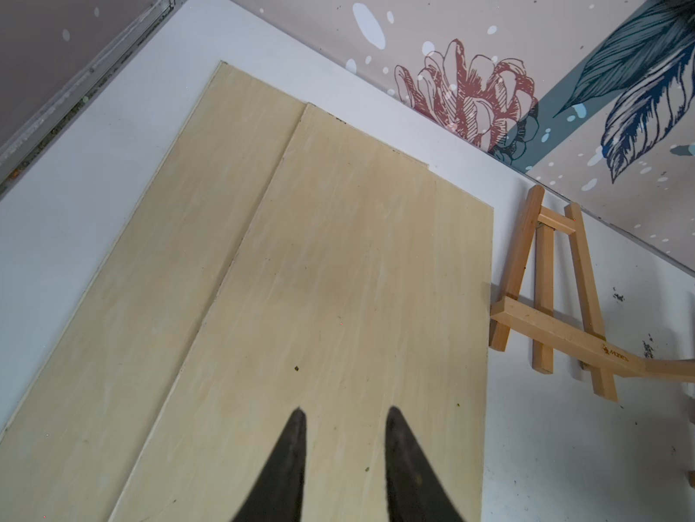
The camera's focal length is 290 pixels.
[request] Is pixel x=678, y=299 more remote from the camera than pixel x=226, y=248? (Y/N)
[reply] Y
[request] Can you tell me which is farther away, pixel x=440, y=478 or pixel x=84, y=70?
[reply] pixel x=84, y=70
[request] How far does pixel x=678, y=299 sit from pixel x=226, y=248?
[reply] 81.3 cm
[request] What's the depth of pixel x=583, y=208 in this frame?
[reply] 59.1 cm
[request] Give me the range from the camera to pixel x=312, y=243.
[reply] 30.4 cm
